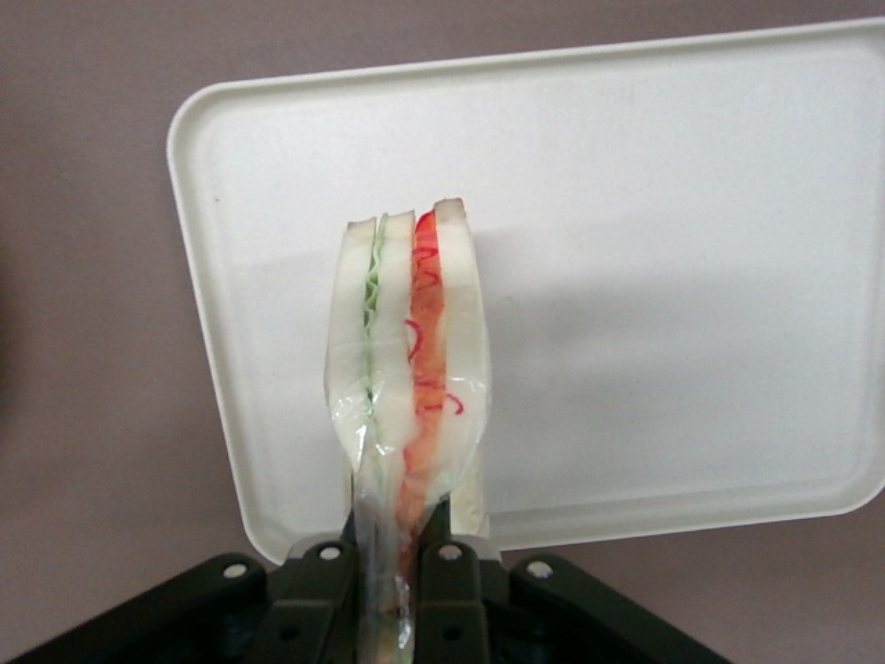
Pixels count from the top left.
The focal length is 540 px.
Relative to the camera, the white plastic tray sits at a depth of 28.8 cm.
